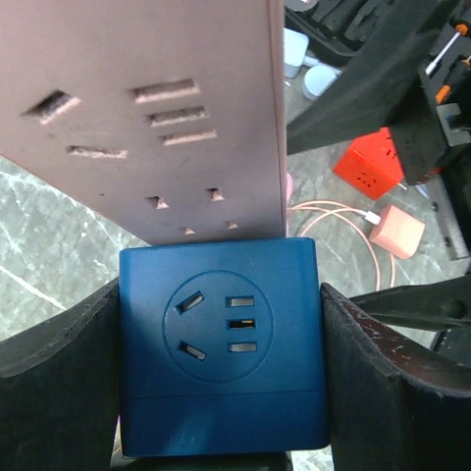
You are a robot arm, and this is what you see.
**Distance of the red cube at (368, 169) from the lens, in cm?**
42.5 centimeters, roughly.

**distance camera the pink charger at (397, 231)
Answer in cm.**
About 43.2 centimeters.

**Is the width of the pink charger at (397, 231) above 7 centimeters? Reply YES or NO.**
NO

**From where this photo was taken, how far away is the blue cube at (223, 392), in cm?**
Roughly 11.5 centimeters.

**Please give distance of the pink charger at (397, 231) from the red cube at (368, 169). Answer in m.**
My estimate is 0.070 meters.

